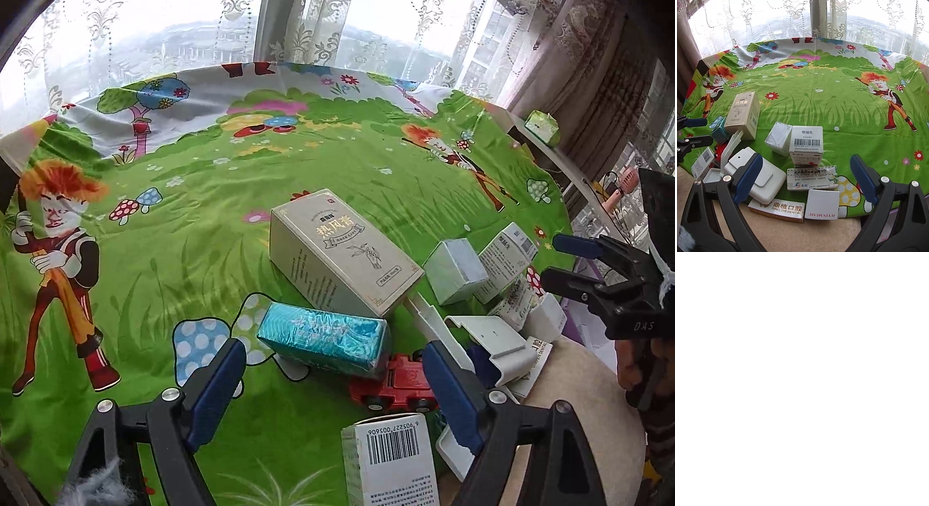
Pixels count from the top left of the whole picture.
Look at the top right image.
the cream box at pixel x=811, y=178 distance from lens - 0.16 meters
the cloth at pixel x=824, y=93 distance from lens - 0.30 meters
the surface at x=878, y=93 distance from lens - 0.29 meters
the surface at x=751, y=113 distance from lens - 0.22 meters
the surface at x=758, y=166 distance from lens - 0.10 meters
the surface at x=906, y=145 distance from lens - 0.19 meters
